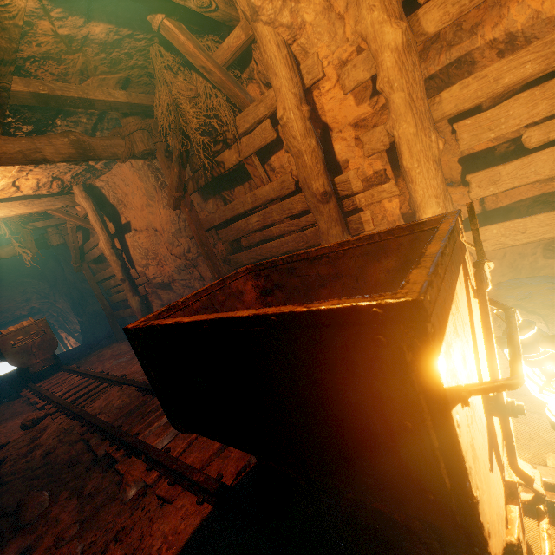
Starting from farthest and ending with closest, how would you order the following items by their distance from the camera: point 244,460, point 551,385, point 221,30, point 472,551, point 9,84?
point 221,30
point 9,84
point 244,460
point 551,385
point 472,551

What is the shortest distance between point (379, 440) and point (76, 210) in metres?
10.2

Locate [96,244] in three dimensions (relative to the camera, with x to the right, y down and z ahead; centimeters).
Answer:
(-527, -97, 809)

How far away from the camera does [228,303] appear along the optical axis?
2.00 meters

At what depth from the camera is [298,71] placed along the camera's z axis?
312cm

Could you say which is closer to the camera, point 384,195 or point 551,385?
point 551,385

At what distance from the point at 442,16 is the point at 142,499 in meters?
4.82

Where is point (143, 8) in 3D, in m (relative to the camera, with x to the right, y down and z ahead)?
(-1.47, -2.95, 3.04)

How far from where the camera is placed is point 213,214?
4797 millimetres

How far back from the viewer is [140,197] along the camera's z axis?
6.91m

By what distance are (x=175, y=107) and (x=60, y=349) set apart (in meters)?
19.1

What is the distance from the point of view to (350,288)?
1728 millimetres

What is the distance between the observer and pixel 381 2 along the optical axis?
7.67ft

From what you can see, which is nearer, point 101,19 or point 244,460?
point 244,460

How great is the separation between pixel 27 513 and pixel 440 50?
608cm

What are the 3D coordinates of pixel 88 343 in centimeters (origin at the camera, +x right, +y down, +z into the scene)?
(-792, 277, 1159)

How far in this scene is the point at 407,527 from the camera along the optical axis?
3.52ft

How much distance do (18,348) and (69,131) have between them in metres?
5.72

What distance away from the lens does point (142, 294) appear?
757 centimetres

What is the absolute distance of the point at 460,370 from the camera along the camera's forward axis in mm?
756

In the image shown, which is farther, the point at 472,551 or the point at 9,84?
the point at 9,84

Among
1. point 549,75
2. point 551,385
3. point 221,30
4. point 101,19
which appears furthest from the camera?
point 221,30

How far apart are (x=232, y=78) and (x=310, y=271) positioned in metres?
3.19
